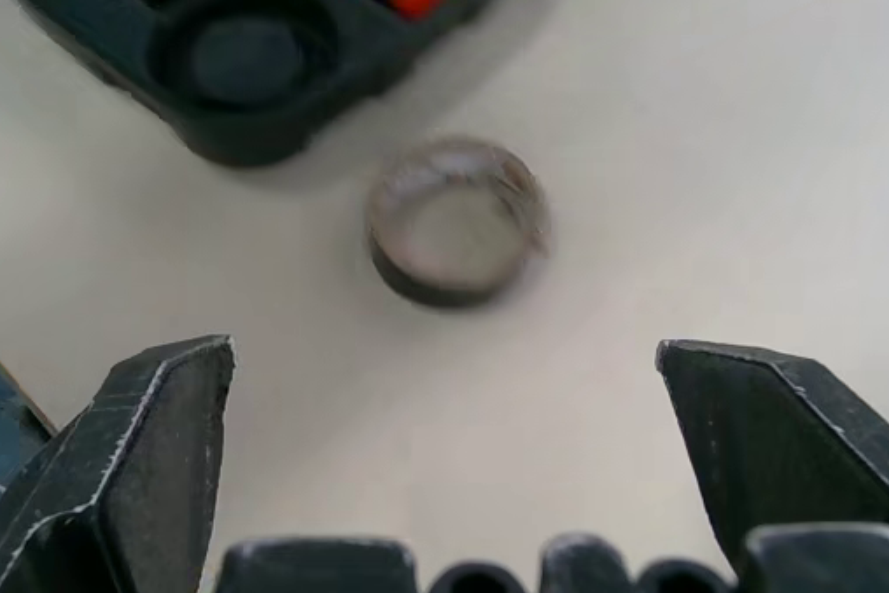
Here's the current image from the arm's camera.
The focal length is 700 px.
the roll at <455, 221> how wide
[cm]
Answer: 5.8
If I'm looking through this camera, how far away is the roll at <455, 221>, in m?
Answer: 0.214
